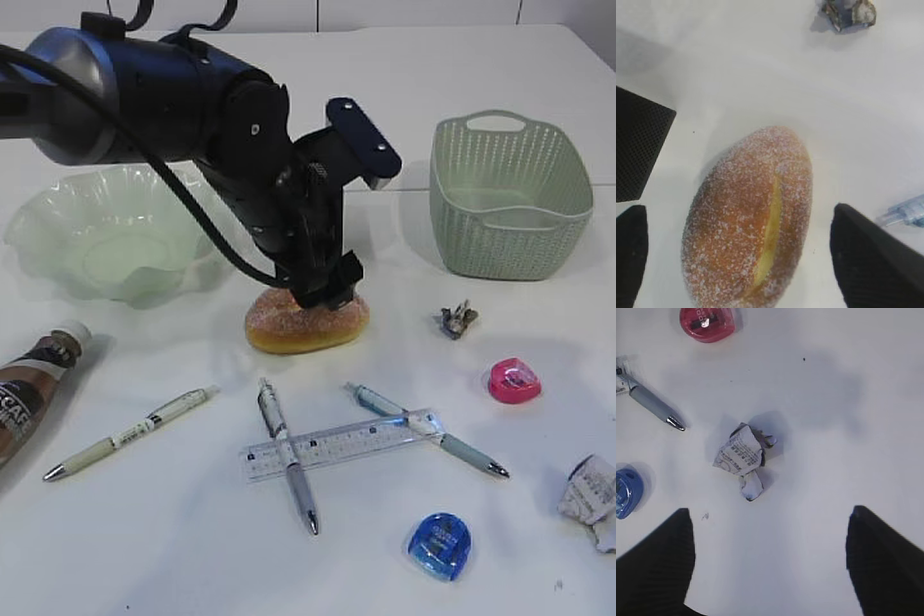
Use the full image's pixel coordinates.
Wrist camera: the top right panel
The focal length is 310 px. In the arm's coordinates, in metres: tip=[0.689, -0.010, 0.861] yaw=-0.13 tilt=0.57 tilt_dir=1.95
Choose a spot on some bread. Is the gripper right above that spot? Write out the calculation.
Bread: pixel (747, 217)
Where the gripper would land: (755, 218)
Offset right in the picture ≈ -0.004 m
Offset up in the picture ≈ 0.000 m
Picture right, in the arm's axes = (cos(yaw), sin(yaw)) = (cos(-0.13), sin(-0.13)) = (0.992, -0.130)
Picture up, in the arm's axes = (-sin(yaw), cos(yaw)) = (0.130, 0.992)
Move = offset right × picture right + offset up × picture up = -0.004 × (0.992, -0.130) + 0.000 × (0.130, 0.992) = (-0.004, 0.001) m
New position = tip + move = (0.689, -0.010) + (-0.004, 0.001) = (0.685, -0.009) m
Length of the move = √((-0.004)² + 0.001²) = 0.004 m
Lined up (within 0.02 m)? 0.004 < 0.02, so yes
